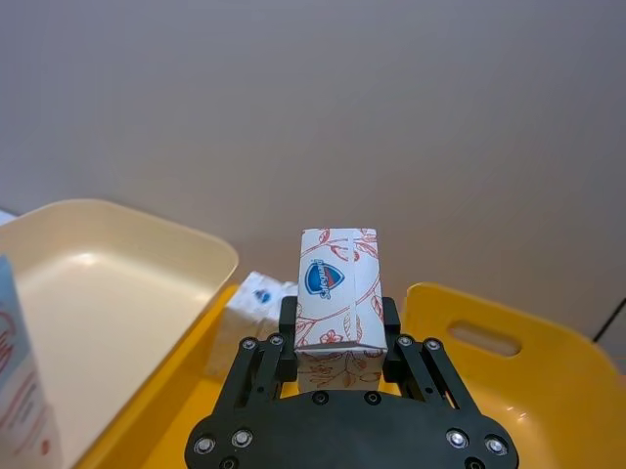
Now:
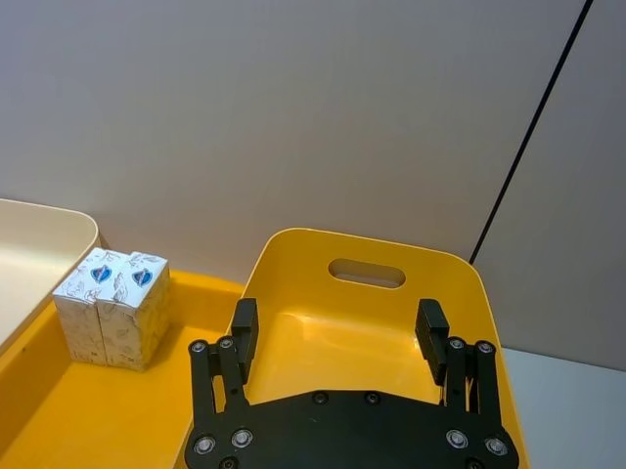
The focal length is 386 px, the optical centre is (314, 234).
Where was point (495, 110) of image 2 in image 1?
out of view
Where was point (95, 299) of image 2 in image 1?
[262, 318]
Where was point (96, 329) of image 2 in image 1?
hidden
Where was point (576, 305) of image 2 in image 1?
out of view
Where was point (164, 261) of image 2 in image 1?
hidden
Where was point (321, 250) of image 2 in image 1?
[446, 309]
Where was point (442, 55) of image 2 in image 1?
[607, 154]
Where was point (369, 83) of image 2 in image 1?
[535, 168]
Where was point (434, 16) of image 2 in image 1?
[608, 123]
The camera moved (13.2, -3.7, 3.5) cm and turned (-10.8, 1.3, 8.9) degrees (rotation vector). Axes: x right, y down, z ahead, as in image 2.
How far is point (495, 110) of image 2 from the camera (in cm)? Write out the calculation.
Match in image 1: out of view, so can't triangulate
Estimated depth ≈ 28.5 cm
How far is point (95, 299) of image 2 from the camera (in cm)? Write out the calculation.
Match in image 1: (262, 318)
Lens distortion: small
Corrected for the turn = (262, 318) rotated by (10.8, -1.3, -8.9) degrees = (262, 252)
Parallax in x = 262 − 95 = 167 px
Pixels from centre = 262 − 314 = -52 px
Depth = (focal length × move right − pixels from centre × move ahead) / parallax = (386 × 13.2 − (-52) × 3.5) / 167 = (5095.2 − (-182)) / 167 = 5277.2 / 167 = 31.6 cm
